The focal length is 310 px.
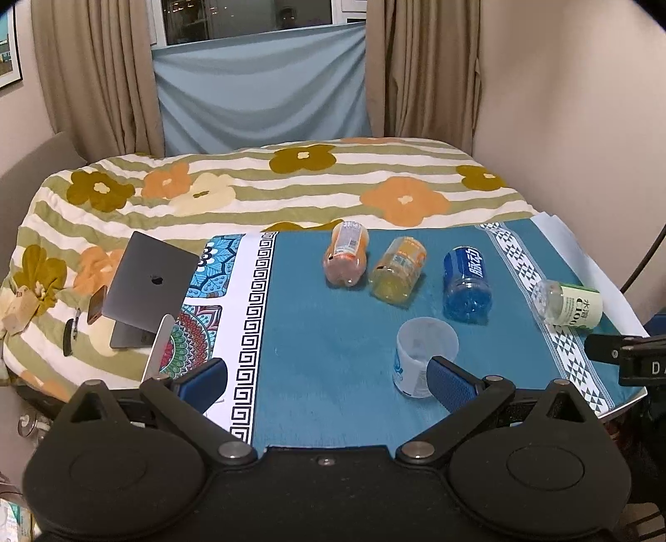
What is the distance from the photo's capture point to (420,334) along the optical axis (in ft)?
0.981

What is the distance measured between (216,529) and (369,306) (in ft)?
1.271

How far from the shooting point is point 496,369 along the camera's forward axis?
0.335 m

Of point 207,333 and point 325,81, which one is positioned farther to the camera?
point 325,81

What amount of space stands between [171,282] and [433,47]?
4.943ft

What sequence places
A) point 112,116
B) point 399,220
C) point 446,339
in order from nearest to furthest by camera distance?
point 446,339 → point 399,220 → point 112,116

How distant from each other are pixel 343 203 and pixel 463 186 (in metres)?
0.461

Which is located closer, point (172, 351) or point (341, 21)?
point (172, 351)

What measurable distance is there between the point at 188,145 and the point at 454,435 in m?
1.827

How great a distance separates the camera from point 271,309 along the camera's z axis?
1.382 feet

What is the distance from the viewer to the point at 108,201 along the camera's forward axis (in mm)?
957

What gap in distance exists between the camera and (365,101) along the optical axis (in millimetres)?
1443

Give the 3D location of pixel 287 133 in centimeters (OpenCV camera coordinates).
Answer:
(-21.7, -84.2, 152.6)

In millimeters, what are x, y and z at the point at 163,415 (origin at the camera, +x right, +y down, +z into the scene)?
(-44, 34, 70)

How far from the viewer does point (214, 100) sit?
1.322 meters

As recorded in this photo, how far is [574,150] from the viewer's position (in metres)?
0.740

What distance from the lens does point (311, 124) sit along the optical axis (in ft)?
4.954

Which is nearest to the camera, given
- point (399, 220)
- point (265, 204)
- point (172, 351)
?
point (172, 351)

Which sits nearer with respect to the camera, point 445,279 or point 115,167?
point 445,279

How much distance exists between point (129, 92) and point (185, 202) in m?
0.802

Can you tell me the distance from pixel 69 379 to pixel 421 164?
4.490ft

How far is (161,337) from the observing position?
1.156 feet

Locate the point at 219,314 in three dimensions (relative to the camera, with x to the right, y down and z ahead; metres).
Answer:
(-0.151, 0.036, 0.417)
